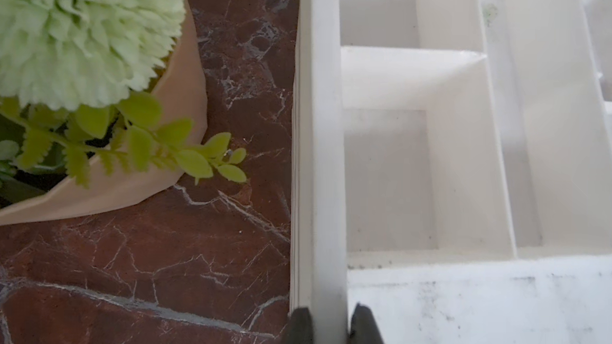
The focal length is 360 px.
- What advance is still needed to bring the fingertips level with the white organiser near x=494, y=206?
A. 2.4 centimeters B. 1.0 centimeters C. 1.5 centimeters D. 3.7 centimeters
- D.
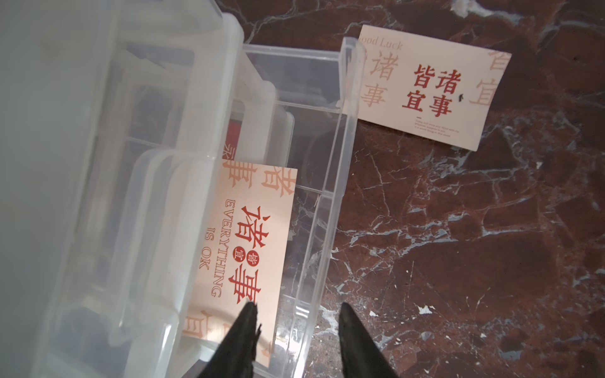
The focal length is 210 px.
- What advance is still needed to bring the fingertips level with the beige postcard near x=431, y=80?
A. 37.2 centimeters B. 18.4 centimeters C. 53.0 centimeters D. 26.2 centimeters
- B.
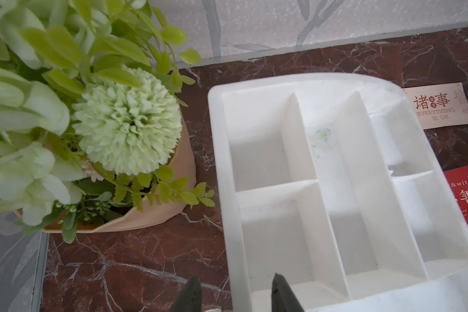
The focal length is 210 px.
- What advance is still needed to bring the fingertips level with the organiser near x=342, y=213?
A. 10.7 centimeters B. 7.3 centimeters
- B.
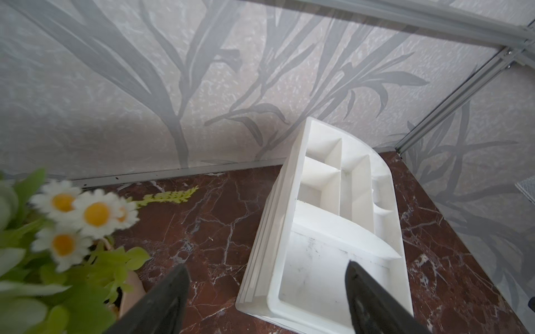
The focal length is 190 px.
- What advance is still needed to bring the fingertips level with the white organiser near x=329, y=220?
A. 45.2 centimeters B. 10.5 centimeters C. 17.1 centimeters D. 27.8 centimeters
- B.
